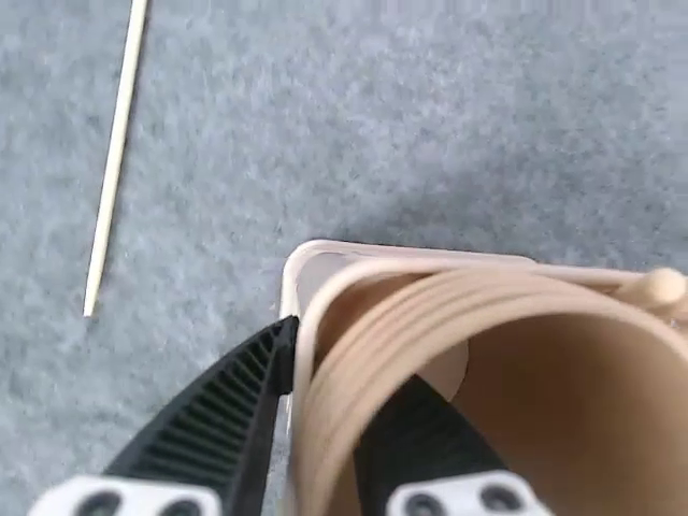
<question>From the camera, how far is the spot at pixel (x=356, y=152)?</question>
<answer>25.8 cm</answer>
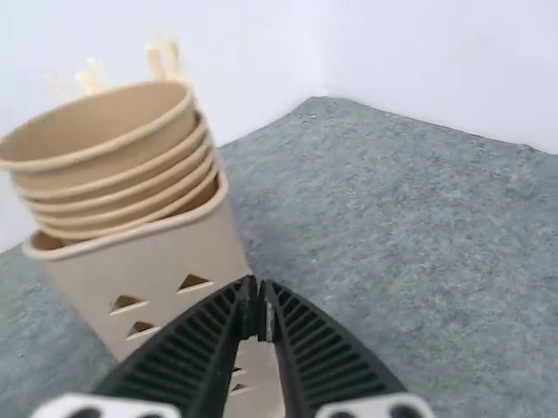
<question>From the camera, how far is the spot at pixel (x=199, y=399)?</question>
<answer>7.9 cm</answer>
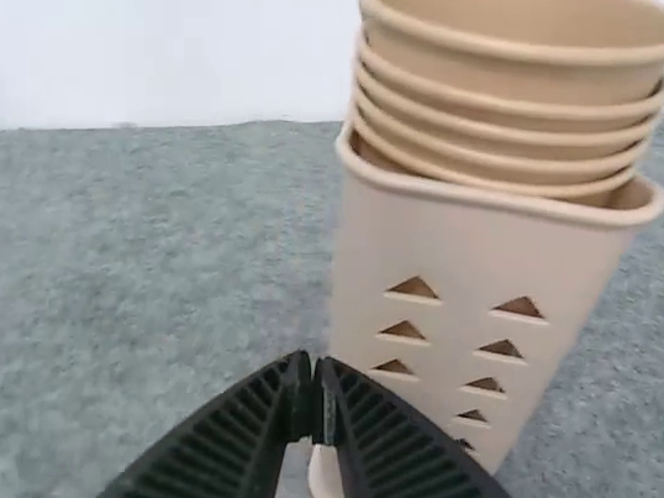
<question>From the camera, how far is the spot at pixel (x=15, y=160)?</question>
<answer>36.4 cm</answer>
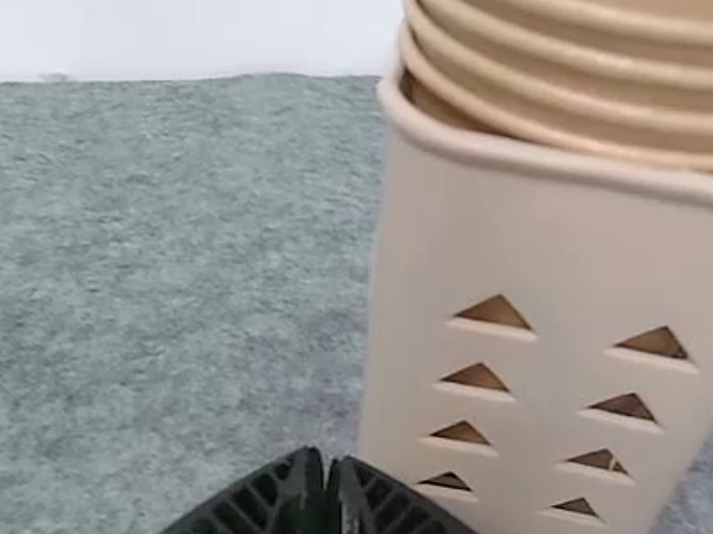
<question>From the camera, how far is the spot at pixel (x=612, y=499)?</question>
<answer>14.2 cm</answer>
